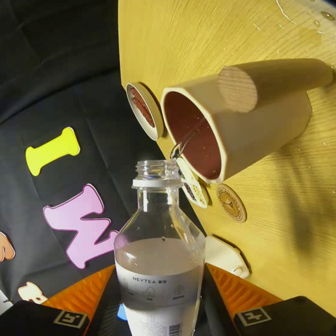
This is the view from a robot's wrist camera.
Question: The bottle seen at (x=160, y=262) or the surface at (x=43, y=217): which one is farther away from the camera? Tell me briefly.
Answer: I'd go with the surface at (x=43, y=217).

Question: Let me know the depth of the surface at (x=79, y=238). Measure in meters. Tell me briefly.
Answer: It's 0.713 m away.

Question: The cup seen at (x=236, y=123) further away than the surface at (x=315, y=223)?
Answer: No.

Question: Work out how far the surface at (x=86, y=273) is from the camera's viewpoint. Measure in meters. Tell me briefly.
Answer: Around 0.680 m.

Question: Which has more distance from the camera: the surface at (x=62, y=296) or the surface at (x=106, y=73)? Tell me briefly.
Answer: The surface at (x=106, y=73) is the more distant one.

Question: What's the camera's distance to the surface at (x=83, y=298) (meters)? Tell me briefly.
Answer: Close to 0.079 m.

